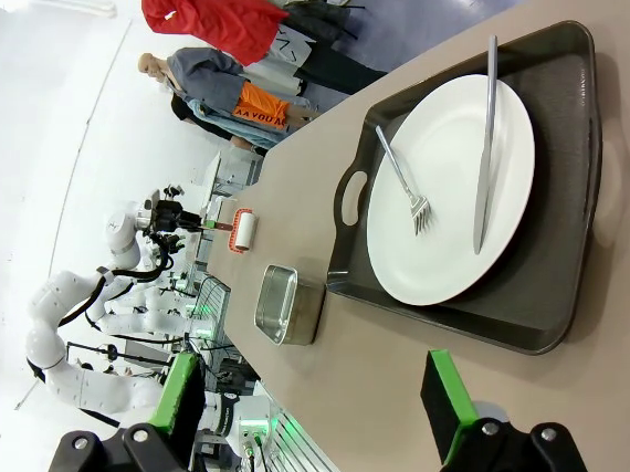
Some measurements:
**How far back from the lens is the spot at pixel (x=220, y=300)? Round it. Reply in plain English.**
Its depth is about 7 feet.

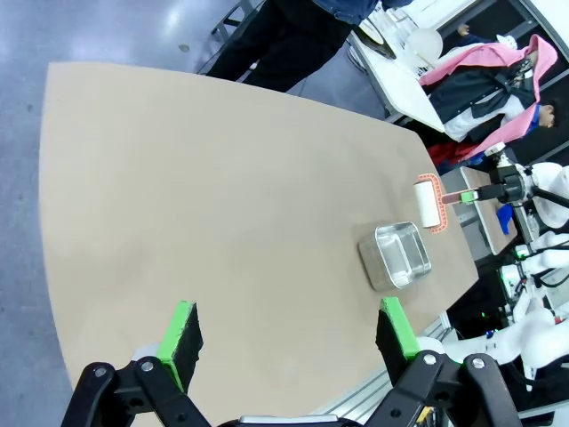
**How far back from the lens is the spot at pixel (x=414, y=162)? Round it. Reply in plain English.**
Its depth is about 3 feet.

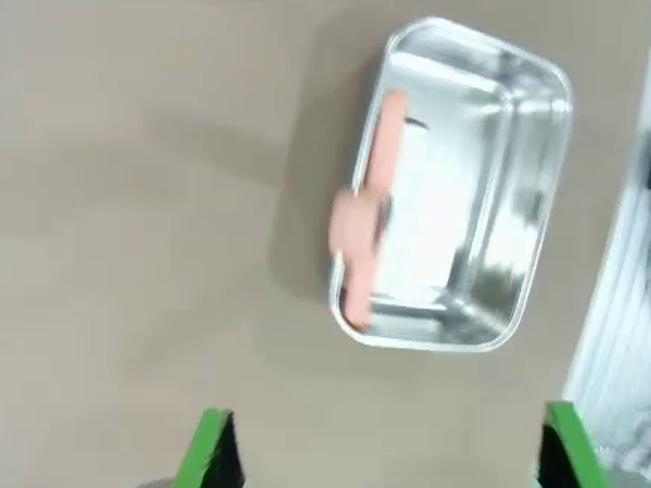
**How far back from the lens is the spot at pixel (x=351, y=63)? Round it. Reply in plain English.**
Its depth is about 1 foot.

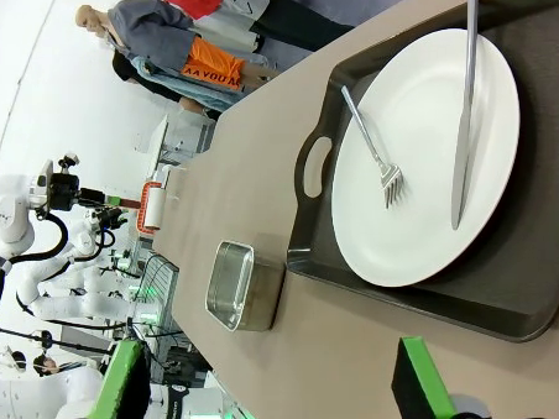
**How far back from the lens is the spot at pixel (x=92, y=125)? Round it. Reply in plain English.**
Its depth is about 15 feet.

